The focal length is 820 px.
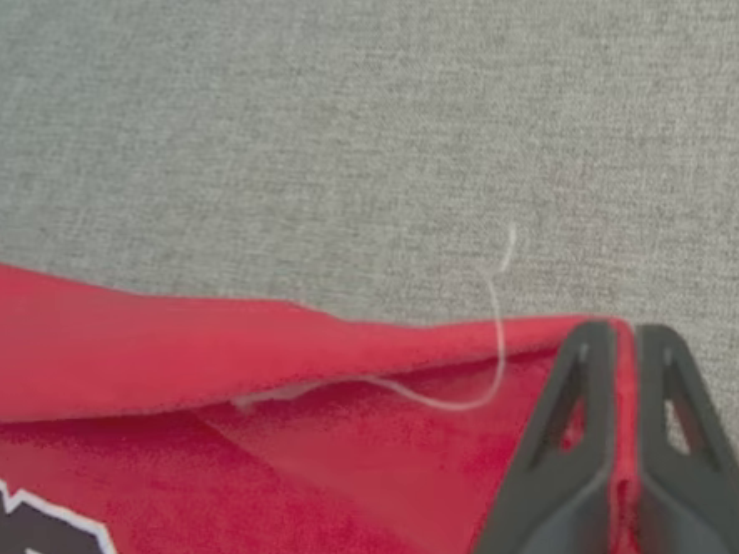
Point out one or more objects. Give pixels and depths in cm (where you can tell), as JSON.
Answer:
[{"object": "garment", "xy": [279, 456], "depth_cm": 19.1}, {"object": "thin white thread", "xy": [499, 376]}]

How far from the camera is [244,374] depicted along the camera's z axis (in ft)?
0.635

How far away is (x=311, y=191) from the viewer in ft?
0.716

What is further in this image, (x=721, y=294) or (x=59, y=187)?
(x=59, y=187)

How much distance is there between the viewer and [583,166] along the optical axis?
7.37 inches

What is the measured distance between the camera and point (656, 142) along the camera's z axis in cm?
18.1

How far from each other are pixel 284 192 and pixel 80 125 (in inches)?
2.97

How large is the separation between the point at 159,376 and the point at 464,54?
0.107 meters

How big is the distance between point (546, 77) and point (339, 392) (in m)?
0.091

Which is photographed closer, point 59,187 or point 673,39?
point 673,39

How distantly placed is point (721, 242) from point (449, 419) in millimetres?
70

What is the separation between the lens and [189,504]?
0.199 m

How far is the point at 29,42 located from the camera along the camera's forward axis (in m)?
0.287

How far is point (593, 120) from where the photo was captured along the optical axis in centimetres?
19.0

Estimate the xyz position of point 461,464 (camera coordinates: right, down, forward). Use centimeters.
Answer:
(1.9, 3.9, 16.9)

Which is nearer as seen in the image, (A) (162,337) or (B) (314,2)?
(A) (162,337)

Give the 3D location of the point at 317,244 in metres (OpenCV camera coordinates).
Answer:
(-0.012, -0.008, 0.212)

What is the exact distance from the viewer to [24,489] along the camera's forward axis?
22.1 cm
